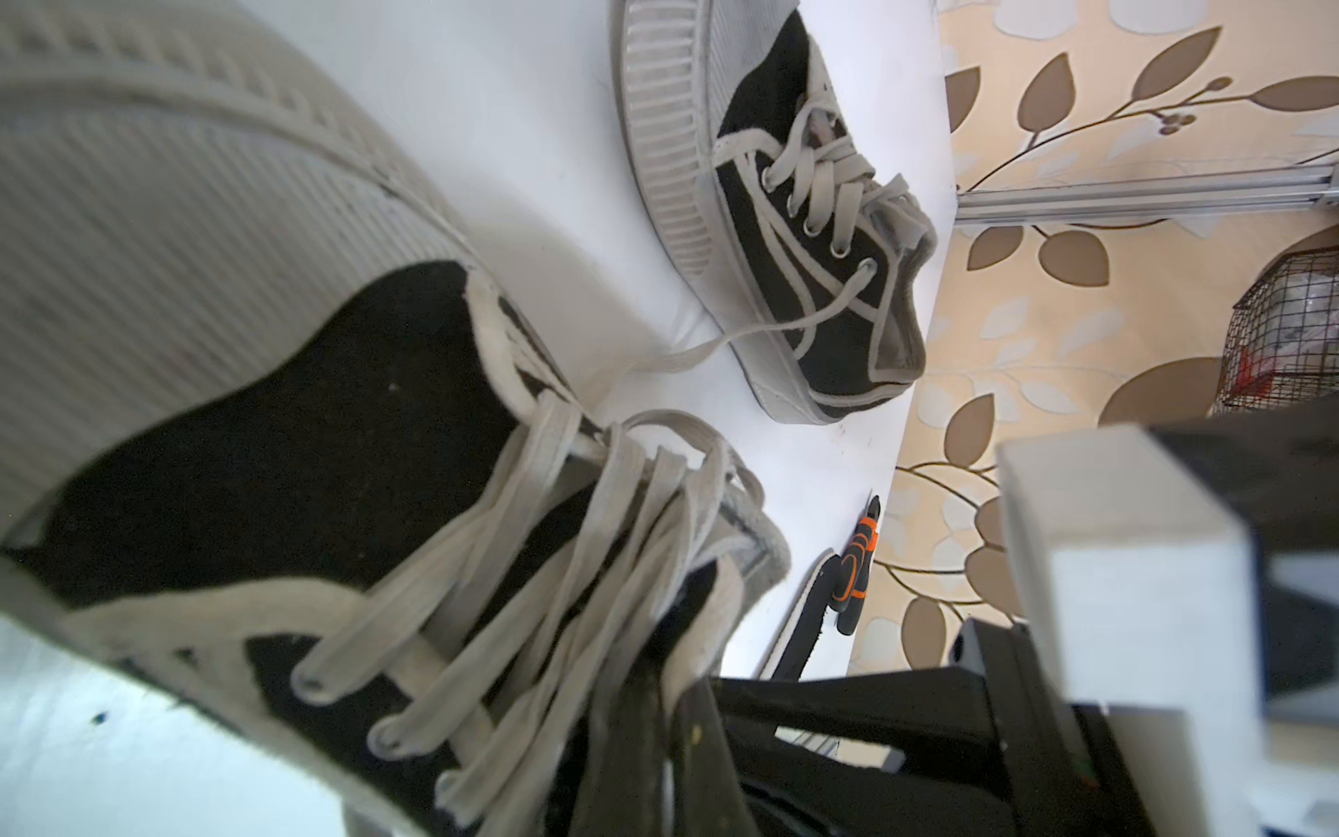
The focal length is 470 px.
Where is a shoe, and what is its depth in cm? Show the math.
Pixel: (797, 245)
Edge pixels: (669, 255), (851, 143)
Size in pixels = sqrt((851 - 669)**2 + (255 - 143)**2) = 214 px
Real size ~ 8.7 cm
Distance = focal length * real size / size in pixels = 470 * 8.7 / 214 = 19.1 cm
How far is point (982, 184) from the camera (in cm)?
69.0
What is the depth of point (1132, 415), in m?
0.592
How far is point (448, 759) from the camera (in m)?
0.082
